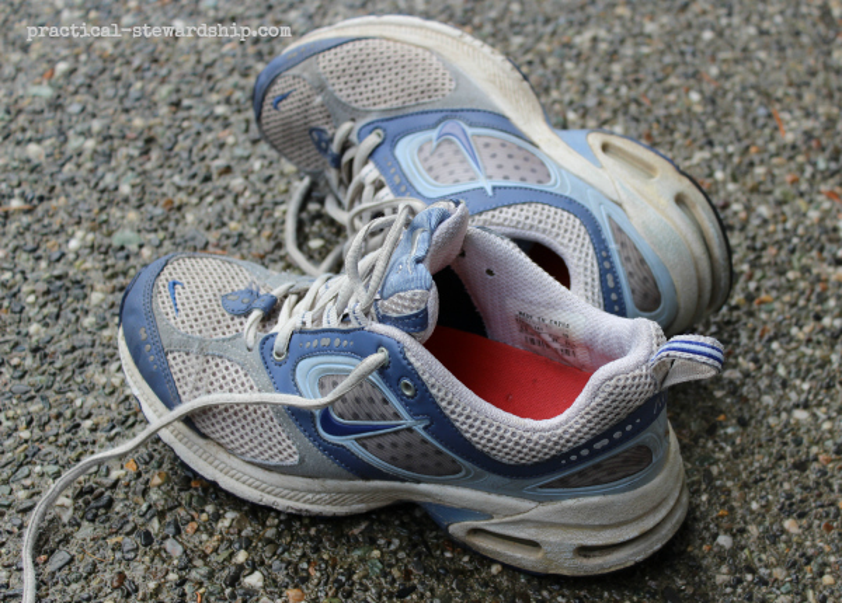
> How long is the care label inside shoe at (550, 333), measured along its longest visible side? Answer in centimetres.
around 4.5 cm
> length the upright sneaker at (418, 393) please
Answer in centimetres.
around 25.7 cm
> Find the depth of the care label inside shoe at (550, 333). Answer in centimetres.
around 56.9 cm
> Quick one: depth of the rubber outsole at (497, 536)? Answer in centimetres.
around 58.0 cm
